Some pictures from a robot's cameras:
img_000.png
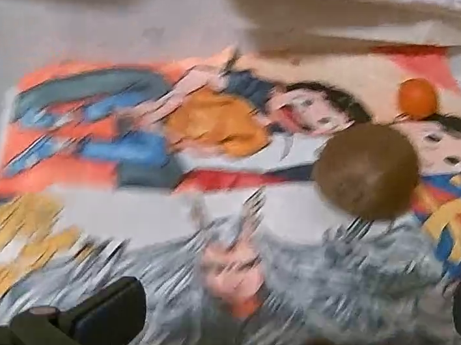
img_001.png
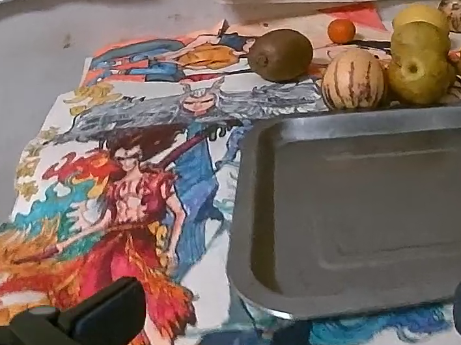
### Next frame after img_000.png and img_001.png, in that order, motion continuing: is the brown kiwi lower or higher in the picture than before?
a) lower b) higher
b

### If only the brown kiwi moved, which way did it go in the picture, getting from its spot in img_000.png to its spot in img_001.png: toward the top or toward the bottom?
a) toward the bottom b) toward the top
b

